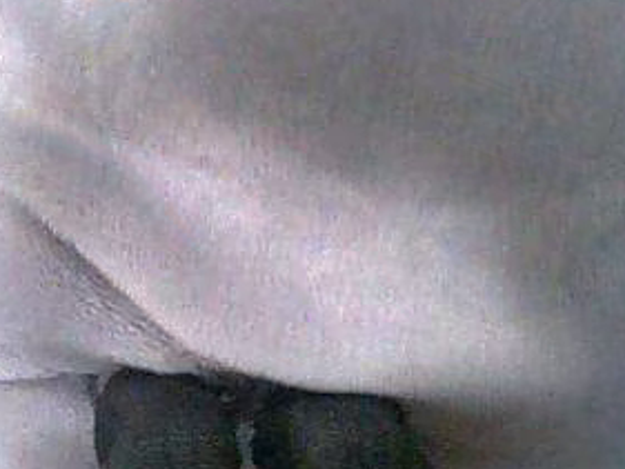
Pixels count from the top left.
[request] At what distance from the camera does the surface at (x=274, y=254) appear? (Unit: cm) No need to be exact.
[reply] 8 centimeters
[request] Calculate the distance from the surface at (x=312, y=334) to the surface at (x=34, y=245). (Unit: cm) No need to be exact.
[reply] 3 centimeters
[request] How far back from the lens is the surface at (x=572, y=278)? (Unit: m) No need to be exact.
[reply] 0.08 meters
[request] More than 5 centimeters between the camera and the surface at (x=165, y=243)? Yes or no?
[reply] yes
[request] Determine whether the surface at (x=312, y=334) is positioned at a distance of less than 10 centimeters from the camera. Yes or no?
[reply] yes
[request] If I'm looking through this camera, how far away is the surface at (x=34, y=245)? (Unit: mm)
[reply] 85 millimeters
